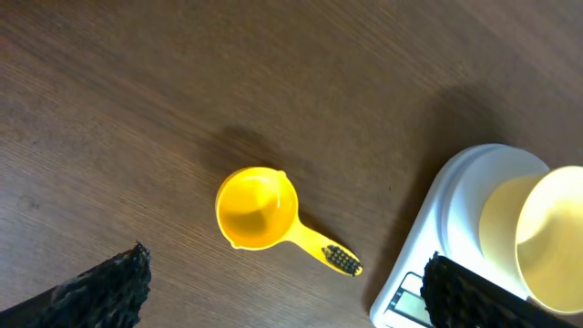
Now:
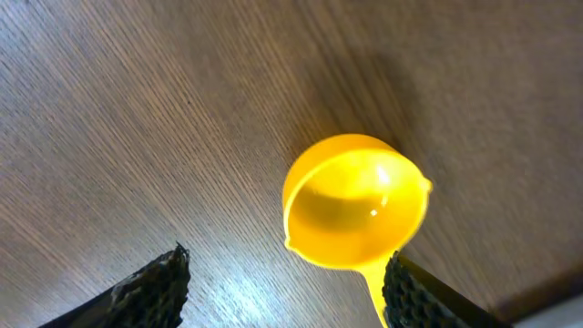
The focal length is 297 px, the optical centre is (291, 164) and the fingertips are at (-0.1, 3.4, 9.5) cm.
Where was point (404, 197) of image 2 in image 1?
[284, 188]
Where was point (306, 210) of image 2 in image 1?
[238, 226]
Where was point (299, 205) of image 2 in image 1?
[231, 225]
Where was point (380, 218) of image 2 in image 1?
[281, 206]
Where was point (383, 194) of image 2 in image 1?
[276, 193]
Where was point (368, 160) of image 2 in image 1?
[255, 180]
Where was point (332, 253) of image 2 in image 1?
[268, 239]
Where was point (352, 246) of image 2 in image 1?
[277, 229]
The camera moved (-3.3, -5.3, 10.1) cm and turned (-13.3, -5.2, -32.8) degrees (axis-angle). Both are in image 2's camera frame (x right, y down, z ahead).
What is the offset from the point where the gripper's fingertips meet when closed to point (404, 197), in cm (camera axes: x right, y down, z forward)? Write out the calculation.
Same point in image 1: (284, 188)
Lens distortion: small
Corrected for the turn = (284, 188) rotated by (13.3, 5.2, 32.8) degrees = (317, 122)
Disparity in x = 317 − 404 = -87 px
Pixels from centre = 317 − 291 = 26 px
Depth = (focal length × move right − pixels from centre × move ahead) ÷ disparity = (297 × (-3.3) − 26 × 10.1) ÷ (-87) = (-980.1 − 262.6) ÷ (-87) = -1242.7 ÷ (-87) = 14.3 cm
Right of the camera = (x − centre x) × depth ÷ focal length = (404 − 291) × 14.3 ÷ 297 = 5.4 cm
Down from the camera = (y − centre y) × depth ÷ focal length = (197 − 164) × 14.3 ÷ 297 = 1.6 cm
From the fingertips = (right, down, depth) − fingertips = (5.4, 1.6, 14.3) − (-0.1, 3.4, 9.5) = (5.5, -1.8, 4.8) cm
If I closed now, would that point be between the fingertips? no
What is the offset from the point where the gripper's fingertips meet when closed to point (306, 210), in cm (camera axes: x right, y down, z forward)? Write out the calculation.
Same point in image 1: (238, 226)
Lens distortion: small
Corrected for the turn = (238, 226) rotated by (13.3, 5.2, 32.8) degrees = (259, 129)
Disparity in y = 129 − 210 = -81 px
Pixels from centre = 129 − 164 = -35 px
Depth = (focal length × move down − pixels from centre × move ahead) ÷ disparity = (297 × (-5.3) − (-35) × 10.1) ÷ (-81) = (-1574.1 − (-353.5)) ÷ (-81) = -1220.6 ÷ (-81) = 15.1 cm
Right of the camera = (x − centre x) × depth ÷ focal length = (306 − 291) × 15.1 ÷ 297 = 0.8 cm
Down from the camera = (y − centre y) × depth ÷ focal length = (210 − 164) × 15.1 ÷ 297 = 2.3 cm
From the fingertips = (right, down, depth) − fingertips = (0.8, 2.3, 15.1) − (-0.1, 3.4, 9.5) = (0.9, -1.1, 5.6) cm
If I closed now, would that point be between the fingertips? no
